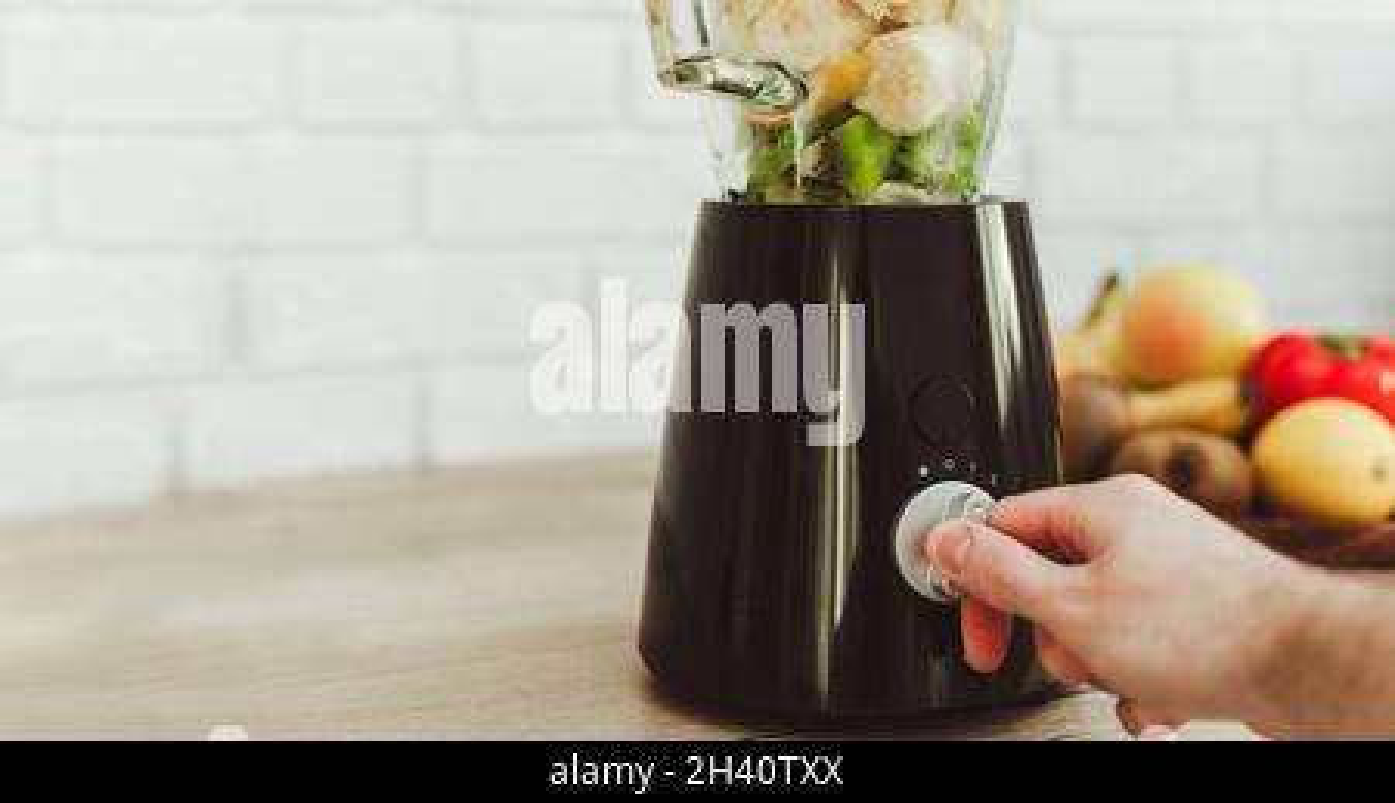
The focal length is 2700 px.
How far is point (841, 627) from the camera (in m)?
0.996
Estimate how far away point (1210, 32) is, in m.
1.793
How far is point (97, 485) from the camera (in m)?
1.447
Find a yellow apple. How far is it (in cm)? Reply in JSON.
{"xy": [1191, 323], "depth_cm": 146.2}
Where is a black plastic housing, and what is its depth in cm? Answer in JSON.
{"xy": [832, 513], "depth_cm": 99.7}
